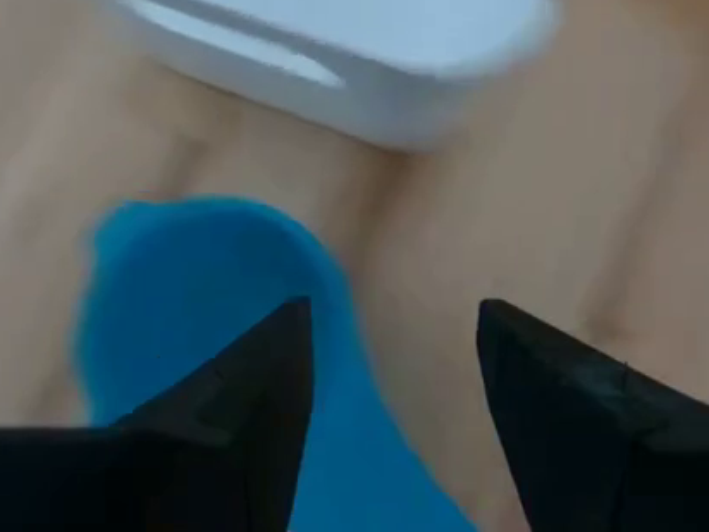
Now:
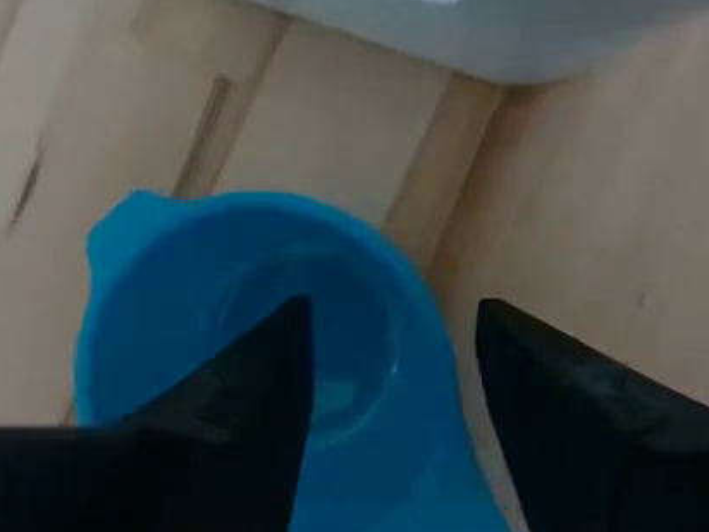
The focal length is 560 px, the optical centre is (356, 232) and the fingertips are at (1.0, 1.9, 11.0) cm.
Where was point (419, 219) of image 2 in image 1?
[335, 241]
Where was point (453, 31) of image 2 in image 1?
[348, 107]
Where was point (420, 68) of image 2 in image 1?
[336, 136]
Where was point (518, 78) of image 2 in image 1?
[398, 142]
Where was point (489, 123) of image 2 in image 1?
[383, 175]
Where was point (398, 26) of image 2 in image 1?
[316, 106]
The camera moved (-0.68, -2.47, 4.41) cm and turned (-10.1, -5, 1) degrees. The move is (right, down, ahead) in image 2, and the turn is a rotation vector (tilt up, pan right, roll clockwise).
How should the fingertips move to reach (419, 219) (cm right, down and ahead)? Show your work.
In image 1: (335, 241)
Lens distortion: small
Without the rotation = (335, 241) rotated by (10.1, 5, -1) degrees = (383, 141)
Shift in y = 141 - 219 = -78 px
Pixels from centre = 141 - 232 = -91 px
Depth = (focal length * move down - pixels from centre * move ahead) / shift = (560 * (-2.47) - (-91) * 4.41) / (-78) = (-1383.2 - (-401.31)) / (-78) = -981.89 / (-78) = 12.6 cm
Right of the camera = (x - centre x) * depth / focal length = (419 - 356) * 12.6 / 560 = 1.4 cm
Down from the camera = (y - centre y) * depth / focal length = (219 - 232) * 12.6 / 560 = -0.3 cm
From the fingertips = (right, down, depth) - fingertips = (1.4, -0.3, 12.6) - (1.0, 1.9, 11.0) = (0.4, -2.2, 1.6) cm
Between the fingers? no
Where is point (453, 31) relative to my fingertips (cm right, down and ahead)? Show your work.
In image 1: (348, 107)
Lens distortion: small
Without the rotation = (348, 107) rotated by (10.1, 5, -1) degrees = (395, -3)
Shift in x = 395 - 453 = -58 px
Pixels from centre = 395 - 356 = 39 px
Depth = (focal length * move right - pixels from centre * move ahead) / shift = (560 * (-0.68) - 39 * 4.41) / (-58) = (-380.8 - 171.99) / (-58) = -552.79 / (-58) = 9.5 cm
Right of the camera = (x - centre x) * depth / focal length = (453 - 356) * 9.5 / 560 = 1.6 cm
Down from the camera = (y - centre y) * depth / focal length = (31 - 232) * 9.5 / 560 = -3.4 cm
From the fingertips = (right, down, depth) - fingertips = (1.6, -3.4, 9.5) - (1.0, 1.9, 11.0) = (0.6, -5.3, -1.5) cm
Between the fingers? no
